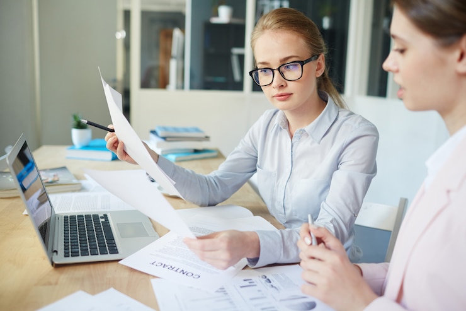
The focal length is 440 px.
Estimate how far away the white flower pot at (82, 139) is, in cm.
229.5
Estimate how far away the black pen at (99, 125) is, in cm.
126.2
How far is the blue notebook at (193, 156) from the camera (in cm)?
231.4
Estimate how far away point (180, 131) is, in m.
2.359
